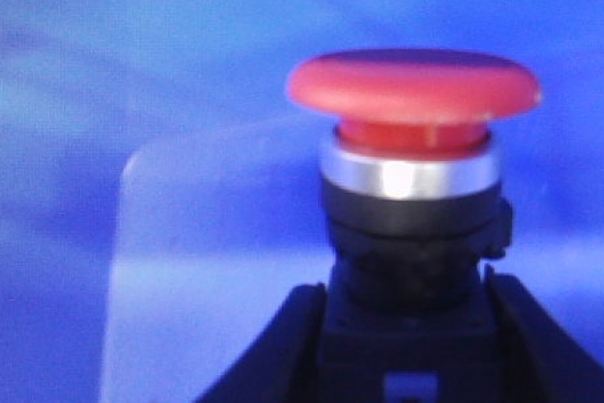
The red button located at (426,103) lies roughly 2 in from the fingertips.
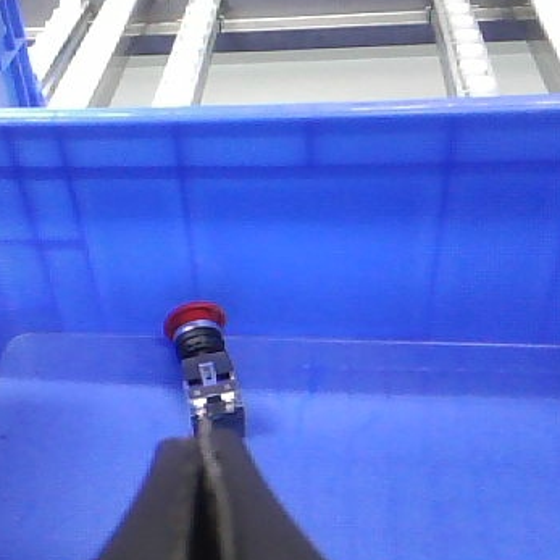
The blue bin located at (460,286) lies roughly 15 in from the fingertips.
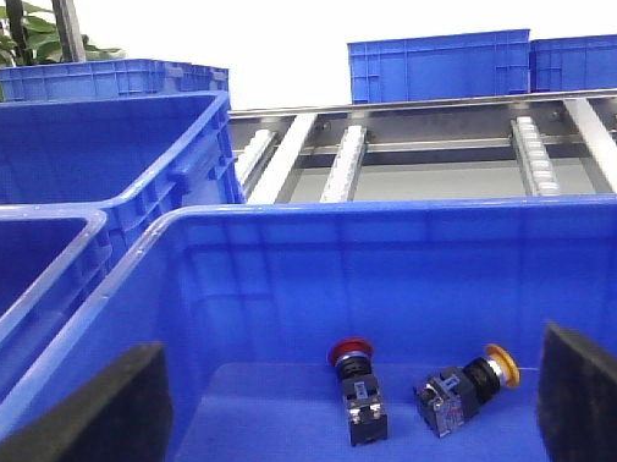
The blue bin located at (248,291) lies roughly 16 in from the fingertips.
